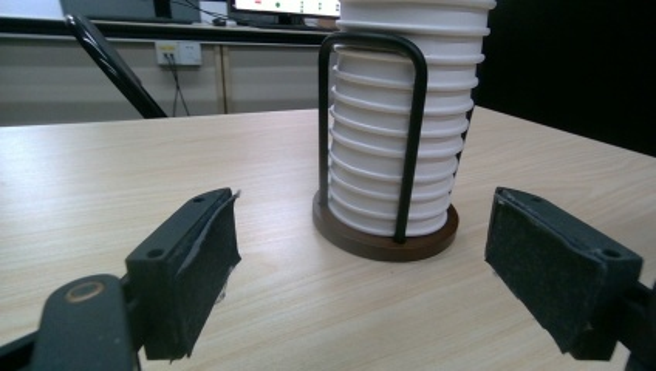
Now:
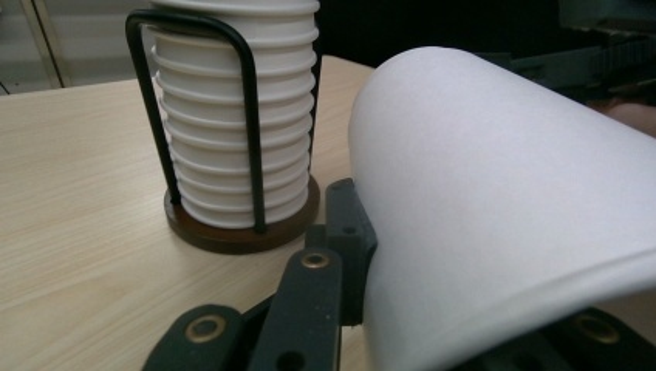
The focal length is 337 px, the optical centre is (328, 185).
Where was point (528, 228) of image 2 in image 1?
out of view
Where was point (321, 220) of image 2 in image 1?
[455, 246]
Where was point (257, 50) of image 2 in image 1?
[430, 65]
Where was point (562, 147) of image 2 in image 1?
out of view
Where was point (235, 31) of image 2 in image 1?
[416, 46]
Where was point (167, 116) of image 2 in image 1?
[334, 124]
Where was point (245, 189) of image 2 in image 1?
[393, 196]
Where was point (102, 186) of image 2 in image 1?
[263, 185]
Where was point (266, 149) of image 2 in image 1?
[421, 159]
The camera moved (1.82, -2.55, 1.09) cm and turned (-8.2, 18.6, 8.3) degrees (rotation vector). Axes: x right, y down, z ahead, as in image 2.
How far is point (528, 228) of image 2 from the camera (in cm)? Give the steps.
Match in image 1: out of view, so can't triangulate
Depth by eye ≈ 5.5 cm
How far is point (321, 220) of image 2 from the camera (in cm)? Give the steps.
Match in image 1: (455, 246)
Lens distortion: small
Without the rotation = (455, 246) rotated by (8.2, -18.6, -8.3) degrees = (343, 185)
Disparity in y = 185 − 220 = -35 px
Pixels from centre = 185 − 185 = 0 px
Depth = (focal length × move down − pixels from centre × move ahead) / disparity = (337 × (-2.55) − 0 × 1.09) / (-35) = (-859.35 − 0) / (-35) = -859.35 / (-35) = 24.6 cm
